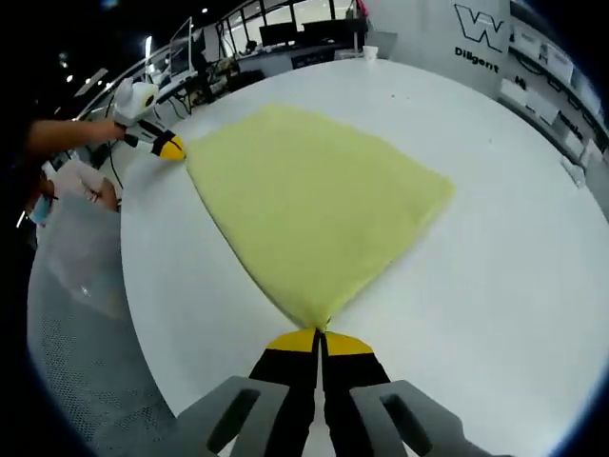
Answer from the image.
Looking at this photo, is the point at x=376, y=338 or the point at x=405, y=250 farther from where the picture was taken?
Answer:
point at x=405, y=250
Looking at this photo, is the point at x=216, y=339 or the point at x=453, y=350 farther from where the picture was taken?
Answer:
point at x=216, y=339
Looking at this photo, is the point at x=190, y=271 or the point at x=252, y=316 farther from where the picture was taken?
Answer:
point at x=190, y=271
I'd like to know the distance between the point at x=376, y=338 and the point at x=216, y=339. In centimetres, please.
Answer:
12.4
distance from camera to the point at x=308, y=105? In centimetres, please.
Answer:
33.1
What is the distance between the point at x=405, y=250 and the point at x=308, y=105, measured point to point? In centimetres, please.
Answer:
33.3
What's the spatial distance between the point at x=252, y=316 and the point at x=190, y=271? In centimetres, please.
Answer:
8.3
